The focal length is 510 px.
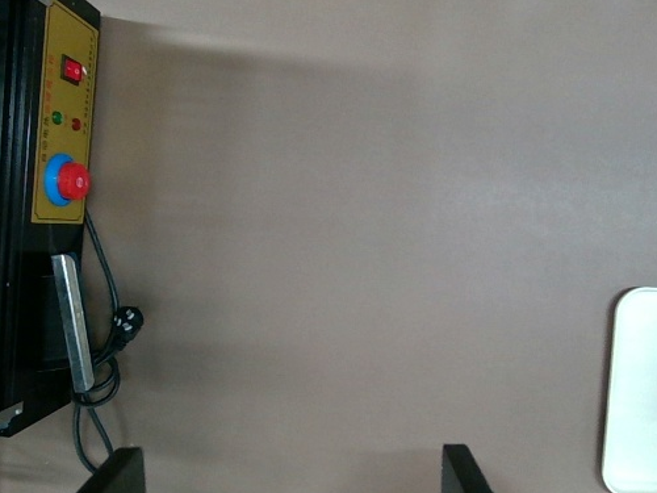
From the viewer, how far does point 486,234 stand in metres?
0.587

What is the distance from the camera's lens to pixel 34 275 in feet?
1.704

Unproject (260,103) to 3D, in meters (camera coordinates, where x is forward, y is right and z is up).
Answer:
(0.602, -0.077, 0.165)

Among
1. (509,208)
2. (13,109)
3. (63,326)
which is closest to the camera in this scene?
(13,109)

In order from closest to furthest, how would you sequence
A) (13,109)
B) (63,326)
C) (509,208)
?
(13,109)
(63,326)
(509,208)

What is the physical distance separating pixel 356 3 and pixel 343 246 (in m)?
0.279

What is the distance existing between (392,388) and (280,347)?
143 millimetres

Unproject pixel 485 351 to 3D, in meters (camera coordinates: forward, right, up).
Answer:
(0.592, 0.187, -0.125)

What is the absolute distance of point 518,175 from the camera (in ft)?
1.916

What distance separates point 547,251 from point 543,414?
196mm

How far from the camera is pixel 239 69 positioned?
1.976 feet

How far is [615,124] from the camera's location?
0.577 m

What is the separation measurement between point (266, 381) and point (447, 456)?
19.98 inches

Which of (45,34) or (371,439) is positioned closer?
(45,34)

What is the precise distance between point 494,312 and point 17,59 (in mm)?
543

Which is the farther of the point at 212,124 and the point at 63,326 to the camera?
the point at 212,124

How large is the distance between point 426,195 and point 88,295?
0.417m

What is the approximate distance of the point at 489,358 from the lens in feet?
1.941

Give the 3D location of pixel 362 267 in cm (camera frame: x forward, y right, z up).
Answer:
(59.9, 4.0, -2.5)

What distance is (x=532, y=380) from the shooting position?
0.589 metres

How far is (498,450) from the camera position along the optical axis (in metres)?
0.593

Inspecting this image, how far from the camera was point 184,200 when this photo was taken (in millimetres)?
609

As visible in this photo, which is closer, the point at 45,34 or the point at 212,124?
the point at 45,34
